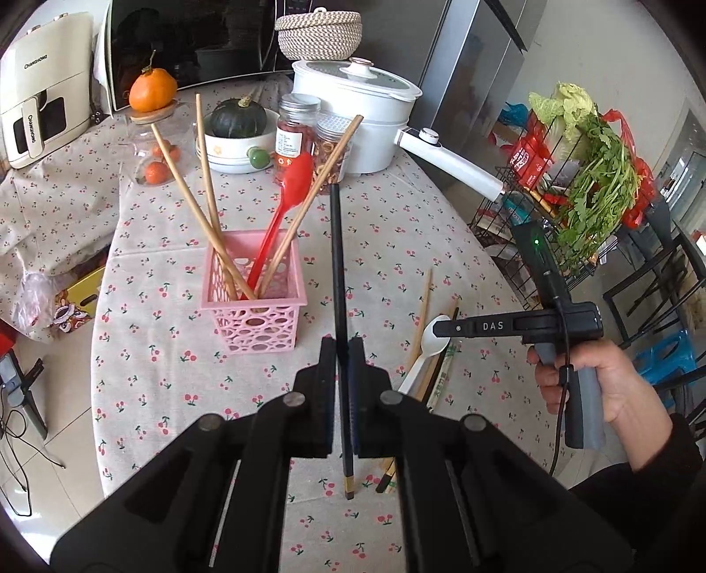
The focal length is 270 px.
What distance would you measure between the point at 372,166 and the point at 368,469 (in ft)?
1.496

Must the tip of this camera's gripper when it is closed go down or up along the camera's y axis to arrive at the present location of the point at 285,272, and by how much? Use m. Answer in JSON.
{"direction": "up", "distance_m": 0.039}

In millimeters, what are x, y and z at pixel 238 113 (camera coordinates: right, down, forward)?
(-164, -264, 356)

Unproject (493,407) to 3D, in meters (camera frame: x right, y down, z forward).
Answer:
(0.179, 0.153, 0.256)

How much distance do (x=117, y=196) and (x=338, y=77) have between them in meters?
0.520

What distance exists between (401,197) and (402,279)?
0.188 m

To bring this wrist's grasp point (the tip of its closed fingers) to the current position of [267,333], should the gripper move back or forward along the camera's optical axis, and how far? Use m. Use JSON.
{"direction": "forward", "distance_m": 0.096}

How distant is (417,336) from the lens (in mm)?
304

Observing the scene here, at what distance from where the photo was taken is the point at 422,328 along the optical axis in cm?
31.0

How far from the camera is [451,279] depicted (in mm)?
371

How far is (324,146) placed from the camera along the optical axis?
1.178 ft

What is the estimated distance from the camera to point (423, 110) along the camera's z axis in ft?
1.861

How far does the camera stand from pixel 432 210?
467mm

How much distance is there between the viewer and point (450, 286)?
36.4 cm

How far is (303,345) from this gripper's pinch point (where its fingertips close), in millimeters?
151

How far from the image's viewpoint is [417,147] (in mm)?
416

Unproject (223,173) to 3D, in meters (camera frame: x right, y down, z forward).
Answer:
(-0.200, -0.176, 0.408)

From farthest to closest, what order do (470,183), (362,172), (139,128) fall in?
(362,172)
(470,183)
(139,128)

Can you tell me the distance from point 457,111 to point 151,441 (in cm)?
93.9

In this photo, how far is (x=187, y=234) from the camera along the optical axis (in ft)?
1.048

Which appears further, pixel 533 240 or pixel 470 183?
pixel 470 183

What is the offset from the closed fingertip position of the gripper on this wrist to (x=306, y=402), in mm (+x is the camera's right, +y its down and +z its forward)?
(-10, 4, -54)

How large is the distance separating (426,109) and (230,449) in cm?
72.6

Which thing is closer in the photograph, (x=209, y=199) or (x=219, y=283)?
(x=209, y=199)

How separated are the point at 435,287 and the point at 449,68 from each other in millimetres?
522

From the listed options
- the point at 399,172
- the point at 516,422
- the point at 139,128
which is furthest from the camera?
the point at 399,172

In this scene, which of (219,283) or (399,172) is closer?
(219,283)
